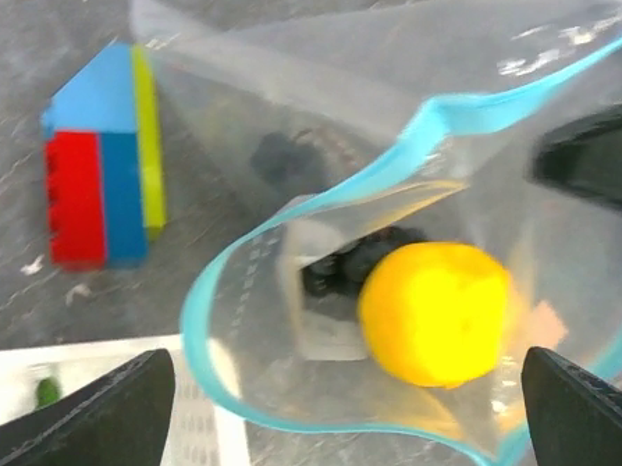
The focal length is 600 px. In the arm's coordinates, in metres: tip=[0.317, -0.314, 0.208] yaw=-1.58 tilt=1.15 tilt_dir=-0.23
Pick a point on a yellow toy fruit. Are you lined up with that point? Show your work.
Yellow toy fruit: at (439, 309)
Going straight down, the gripper lands at: (195, 396)
Offset right in the picture ~ 0.076 m
Offset up in the picture ~ 0.032 m
Picture right, in the arm's axes = (cos(yaw), sin(yaw)) = (cos(-1.58), sin(-1.58)) = (-0.009, -1.000)
Picture up, in the arm's axes = (-sin(yaw), cos(yaw)) = (1.000, -0.009)
Move = offset right * picture right + offset up * picture up = 0.076 * (-0.009, -1.000) + 0.032 * (1.000, -0.009) = (0.031, -0.076) m
Target = tip + move = (0.317, -0.314) + (0.031, -0.076) = (0.348, -0.390) m
Distance to move = sqrt(0.031**2 + (-0.076)**2) = 0.082 m
Lined up (within 0.02 m)? 0.082 >= 0.02, so no
